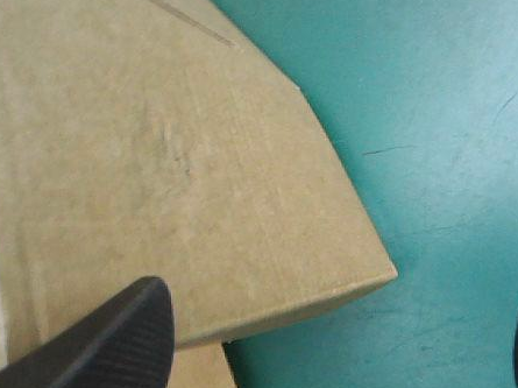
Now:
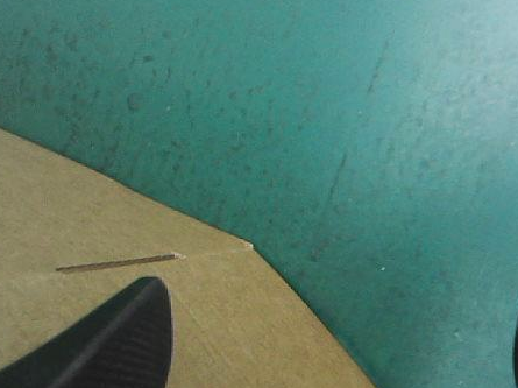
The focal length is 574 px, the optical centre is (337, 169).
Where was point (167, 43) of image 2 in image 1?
out of view
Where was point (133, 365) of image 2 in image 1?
on the gripper
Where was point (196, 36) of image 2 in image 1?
out of view
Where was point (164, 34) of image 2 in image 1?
out of view
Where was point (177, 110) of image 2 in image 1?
out of view
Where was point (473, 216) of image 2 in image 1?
out of view
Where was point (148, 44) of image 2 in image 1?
out of view
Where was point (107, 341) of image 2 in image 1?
on the gripper
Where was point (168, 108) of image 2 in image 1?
out of view
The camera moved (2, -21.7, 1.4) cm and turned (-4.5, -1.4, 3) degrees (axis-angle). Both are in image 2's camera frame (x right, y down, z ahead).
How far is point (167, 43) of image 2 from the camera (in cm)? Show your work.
Match in image 1: out of view, so can't triangulate
Depth ≈ 28.9 cm
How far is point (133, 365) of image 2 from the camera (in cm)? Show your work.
Match in image 1: it moves with the camera, so can't triangulate
Depth ≈ 10.2 cm
